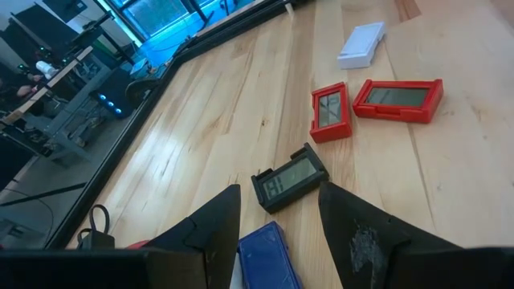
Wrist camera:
Query: Up or down relative to the camera picture to get the arm pointing at the white charger? Answer in a sentence.
Result: For the fingers to point right at the white charger, the wrist-cam view says move up.
Query: Up or down relative to the camera picture to get the arm pointing at the dark blue block? Answer in a sentence.
Result: For the fingers to point right at the dark blue block, the wrist-cam view says move down.
Query: Up or down relative to the camera picture to get the arm pointing at the black display at (384,95)? Answer in a sentence.
Result: For the fingers to point right at the black display at (384,95), the wrist-cam view says move up.
Query: Sideways adjustment for the black display at (384,95) in inches? Answer in a sentence.
Result: In the left-right direction, the black display at (384,95) is displaced from the claw by 3.9 inches right.
Query: How far does the hand have to reach forward to get level with the dark blue block in inches? Answer in a sentence.
Result: Moving straight along its axis, the tool tip reaches the level of the dark blue block after 1.6 inches.
Query: Is the black clock on the left or right of the gripper as seen in the photo? Answer in a sentence.
Result: To grasp the black clock, the jaws have to slide right.
